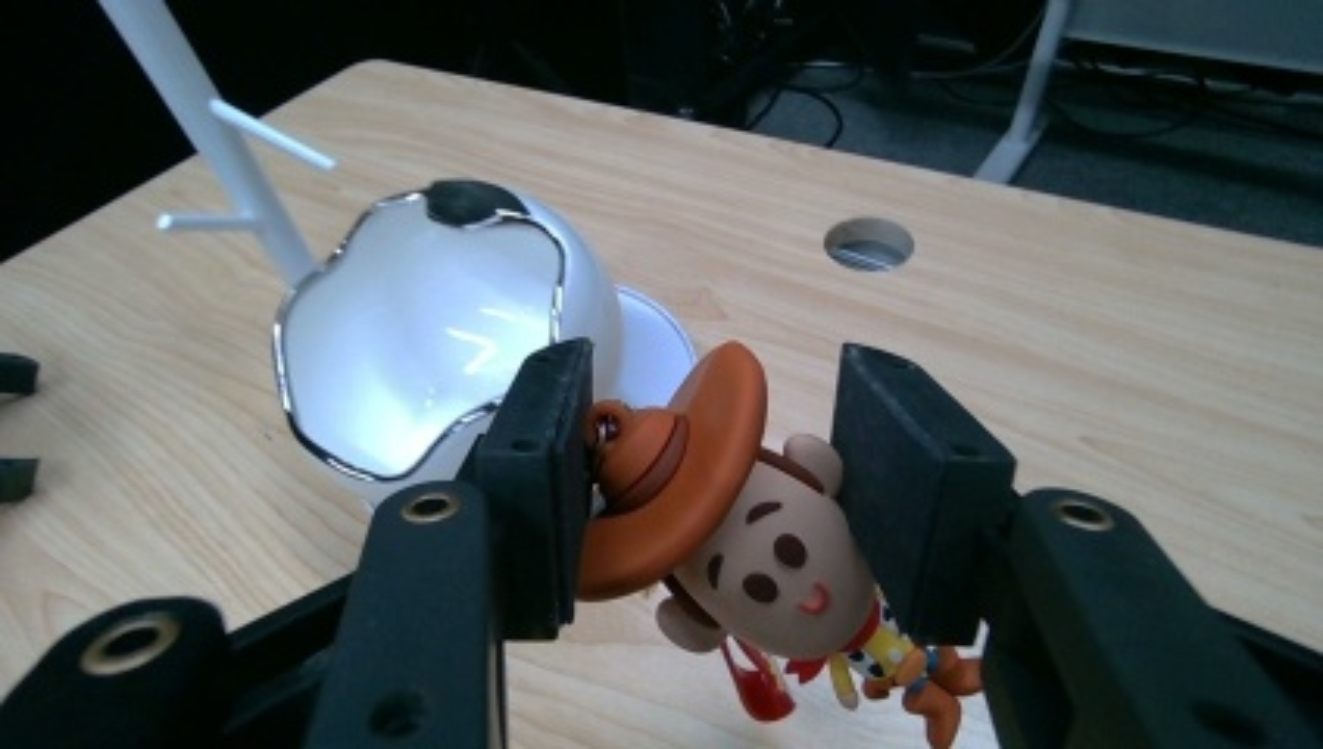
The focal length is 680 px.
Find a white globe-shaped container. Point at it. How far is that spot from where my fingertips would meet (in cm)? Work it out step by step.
Where the fingertips would meet: pixel (714, 413), depth ≈ 11.2 cm
White globe-shaped container: pixel (460, 282), depth ≈ 30.8 cm
Forward = object depth − fingertip depth = 30.8 − 11.2 = 19.6 cm
Right of the fingertips ≈ -10.0 cm
Down from the fingertips ≈ -4.8 cm
Total distance = √(forward² + right² + down²) = √(19.6² + (-10.0)² + (-4.8)²) = 22.5 cm
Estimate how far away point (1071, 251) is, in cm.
36.2
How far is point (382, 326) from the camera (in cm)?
30.0
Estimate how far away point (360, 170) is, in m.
0.52
